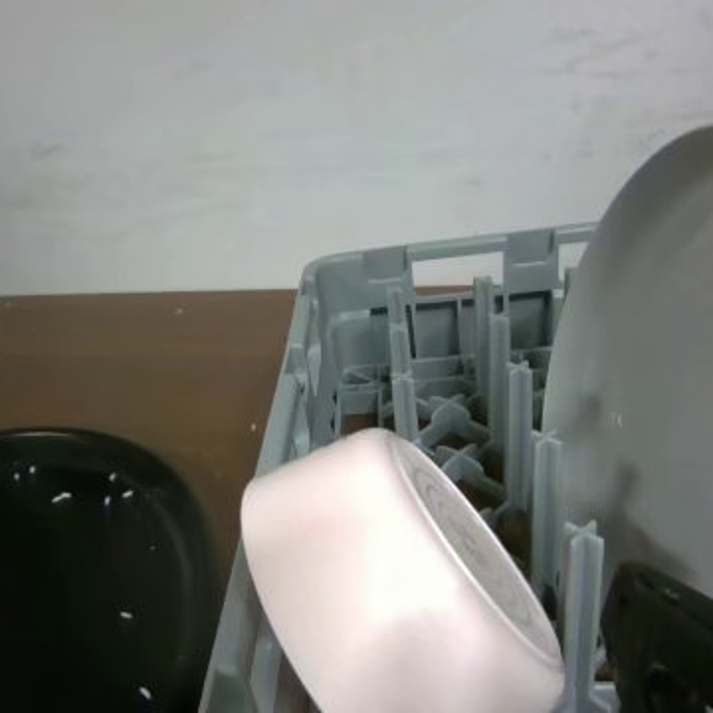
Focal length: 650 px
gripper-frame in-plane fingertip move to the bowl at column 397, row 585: 3.0 centimetres to the right and 5.4 centimetres down.
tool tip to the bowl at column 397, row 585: 8.4 centimetres.
